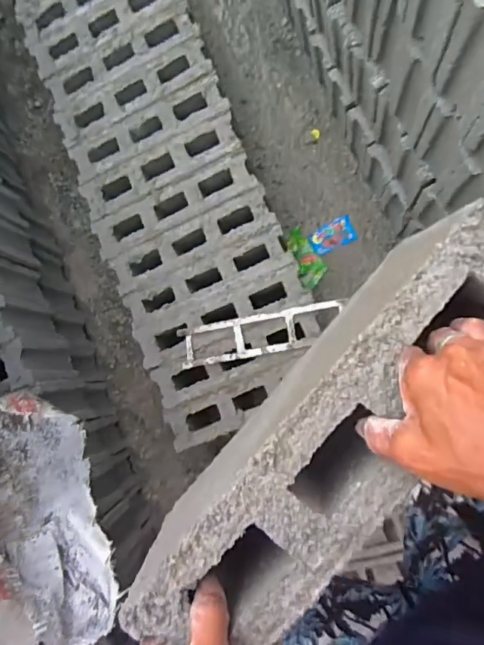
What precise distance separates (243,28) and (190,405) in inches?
43.80

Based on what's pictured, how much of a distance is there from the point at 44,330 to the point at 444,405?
0.98 metres

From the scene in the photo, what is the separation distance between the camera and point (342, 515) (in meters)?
0.33

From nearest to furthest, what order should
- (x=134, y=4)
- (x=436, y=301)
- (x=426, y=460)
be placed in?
(x=426, y=460), (x=436, y=301), (x=134, y=4)

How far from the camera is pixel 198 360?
1.06 m

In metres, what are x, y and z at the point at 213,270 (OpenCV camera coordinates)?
(-0.065, -0.120, 1.080)

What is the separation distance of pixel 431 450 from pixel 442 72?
561 millimetres

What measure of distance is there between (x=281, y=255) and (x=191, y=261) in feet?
0.69

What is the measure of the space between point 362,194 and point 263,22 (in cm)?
60.5

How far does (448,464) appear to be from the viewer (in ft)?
0.88

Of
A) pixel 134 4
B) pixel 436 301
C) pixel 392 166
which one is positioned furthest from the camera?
pixel 134 4

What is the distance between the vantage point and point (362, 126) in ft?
3.59

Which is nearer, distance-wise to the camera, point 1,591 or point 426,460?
point 426,460

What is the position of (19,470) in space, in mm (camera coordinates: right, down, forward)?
(-331, 220, 702)

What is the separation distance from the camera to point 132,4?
116.7 centimetres

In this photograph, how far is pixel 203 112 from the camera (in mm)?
1113

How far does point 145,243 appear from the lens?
1.13 meters

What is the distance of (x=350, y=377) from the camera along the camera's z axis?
12.92 inches

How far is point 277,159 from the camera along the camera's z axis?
1330 mm

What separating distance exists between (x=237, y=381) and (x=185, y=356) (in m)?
0.13

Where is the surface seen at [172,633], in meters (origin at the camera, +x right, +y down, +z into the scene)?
(-0.050, 0.225, 0.342)

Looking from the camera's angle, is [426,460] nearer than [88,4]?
Yes

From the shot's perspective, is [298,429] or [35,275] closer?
[298,429]
